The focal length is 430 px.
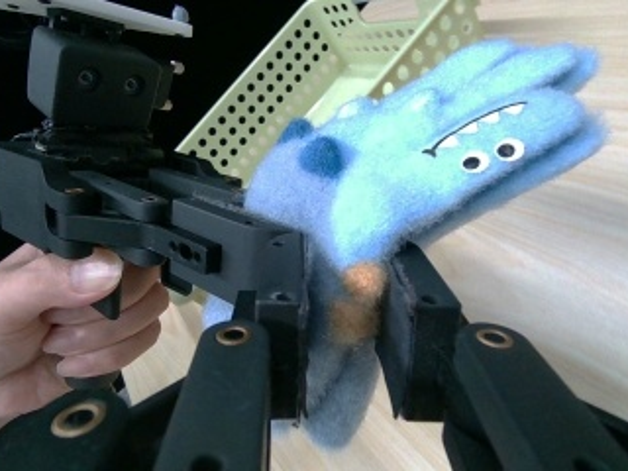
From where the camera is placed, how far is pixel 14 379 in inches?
7.00

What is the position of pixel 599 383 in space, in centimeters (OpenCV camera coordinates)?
(12.1, 6.3, 18.5)

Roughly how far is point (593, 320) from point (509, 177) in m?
0.15

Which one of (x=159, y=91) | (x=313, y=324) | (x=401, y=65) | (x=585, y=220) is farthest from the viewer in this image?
(x=401, y=65)

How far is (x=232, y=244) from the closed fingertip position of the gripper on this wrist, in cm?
2.6

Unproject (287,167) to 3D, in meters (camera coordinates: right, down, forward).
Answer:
(-0.007, -0.018, 0.112)

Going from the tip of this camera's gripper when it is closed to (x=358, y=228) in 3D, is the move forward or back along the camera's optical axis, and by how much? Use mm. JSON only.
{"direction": "back", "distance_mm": 20}

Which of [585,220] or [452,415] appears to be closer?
[452,415]

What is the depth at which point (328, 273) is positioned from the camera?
94 mm

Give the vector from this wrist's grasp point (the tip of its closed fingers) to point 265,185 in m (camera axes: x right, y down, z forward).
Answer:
(-0.017, -0.020, 0.004)

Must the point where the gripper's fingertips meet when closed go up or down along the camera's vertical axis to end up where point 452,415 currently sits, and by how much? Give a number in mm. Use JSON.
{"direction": "down", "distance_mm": 24}

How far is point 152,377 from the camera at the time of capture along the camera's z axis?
14.83 inches

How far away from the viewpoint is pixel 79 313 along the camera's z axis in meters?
0.17

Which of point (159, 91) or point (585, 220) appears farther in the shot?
point (585, 220)

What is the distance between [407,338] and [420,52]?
0.25 meters

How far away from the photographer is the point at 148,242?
0.13 m

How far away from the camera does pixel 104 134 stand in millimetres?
180

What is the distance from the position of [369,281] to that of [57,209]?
100mm

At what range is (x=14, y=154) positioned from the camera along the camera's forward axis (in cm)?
14.6

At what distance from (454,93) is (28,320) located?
16.5 centimetres

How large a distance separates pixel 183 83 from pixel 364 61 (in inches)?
22.33

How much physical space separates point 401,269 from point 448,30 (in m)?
0.26

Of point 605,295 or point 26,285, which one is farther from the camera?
point 605,295

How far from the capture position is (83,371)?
0.18 meters

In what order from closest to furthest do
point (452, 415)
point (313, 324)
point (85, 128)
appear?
point (452, 415) → point (313, 324) → point (85, 128)

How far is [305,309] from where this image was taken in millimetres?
74

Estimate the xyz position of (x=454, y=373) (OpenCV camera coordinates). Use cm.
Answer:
(2.3, 2.3, 7.3)
